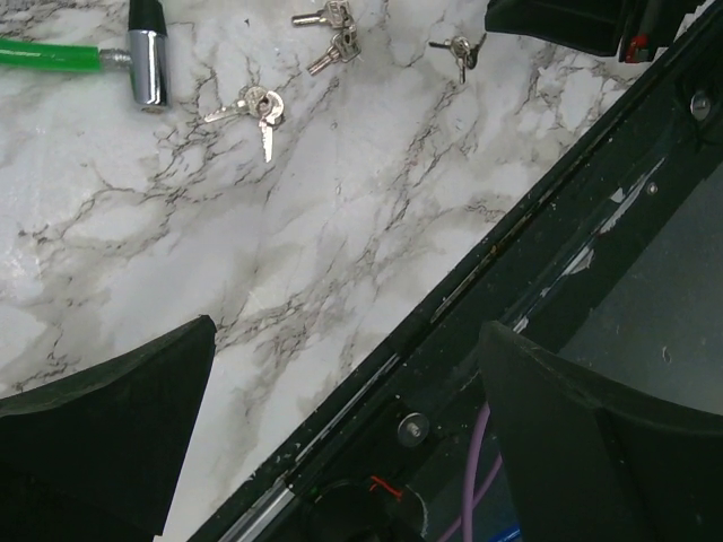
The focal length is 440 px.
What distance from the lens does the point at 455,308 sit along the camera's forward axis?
381mm

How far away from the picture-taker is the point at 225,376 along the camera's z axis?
31.1 centimetres

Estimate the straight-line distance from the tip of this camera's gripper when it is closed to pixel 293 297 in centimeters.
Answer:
17.7

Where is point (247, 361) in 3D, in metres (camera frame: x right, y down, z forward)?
(-0.083, 0.061, 0.316)

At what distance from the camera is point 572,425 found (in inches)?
3.30

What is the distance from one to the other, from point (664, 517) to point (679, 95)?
51.0cm

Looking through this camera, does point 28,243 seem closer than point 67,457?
No

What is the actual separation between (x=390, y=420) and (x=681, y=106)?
1.386 ft

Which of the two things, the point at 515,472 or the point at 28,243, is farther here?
the point at 28,243

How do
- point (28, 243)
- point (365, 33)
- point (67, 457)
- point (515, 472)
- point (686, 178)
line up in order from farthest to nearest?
point (686, 178), point (365, 33), point (28, 243), point (515, 472), point (67, 457)

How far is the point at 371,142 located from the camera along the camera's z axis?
322 millimetres

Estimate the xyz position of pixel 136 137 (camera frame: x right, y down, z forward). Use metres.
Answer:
(-0.138, -0.084, 0.264)

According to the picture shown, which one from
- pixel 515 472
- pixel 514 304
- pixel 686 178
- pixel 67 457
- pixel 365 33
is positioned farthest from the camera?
pixel 686 178

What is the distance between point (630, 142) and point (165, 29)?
1.349 ft

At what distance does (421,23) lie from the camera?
0.321 m

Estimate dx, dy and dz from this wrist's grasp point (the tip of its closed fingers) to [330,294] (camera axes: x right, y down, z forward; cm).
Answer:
(-1.9, -0.6, 18.2)

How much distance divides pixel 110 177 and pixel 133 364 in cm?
20.5

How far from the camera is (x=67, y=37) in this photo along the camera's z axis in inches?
9.58

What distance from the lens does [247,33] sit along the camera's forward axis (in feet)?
0.911

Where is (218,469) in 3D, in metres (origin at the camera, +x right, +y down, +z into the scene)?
(-0.107, 0.141, 0.321)

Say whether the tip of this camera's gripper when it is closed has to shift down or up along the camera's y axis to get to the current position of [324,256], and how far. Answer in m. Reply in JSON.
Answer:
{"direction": "up", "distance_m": 0.033}

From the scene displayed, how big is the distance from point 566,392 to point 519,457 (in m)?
0.035

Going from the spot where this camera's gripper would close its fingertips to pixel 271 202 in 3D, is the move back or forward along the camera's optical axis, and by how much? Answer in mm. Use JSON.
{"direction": "forward", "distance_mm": 153}

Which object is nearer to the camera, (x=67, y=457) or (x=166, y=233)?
(x=67, y=457)

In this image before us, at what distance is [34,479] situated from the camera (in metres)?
0.070

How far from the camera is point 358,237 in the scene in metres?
0.332

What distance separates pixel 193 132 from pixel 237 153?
29 millimetres
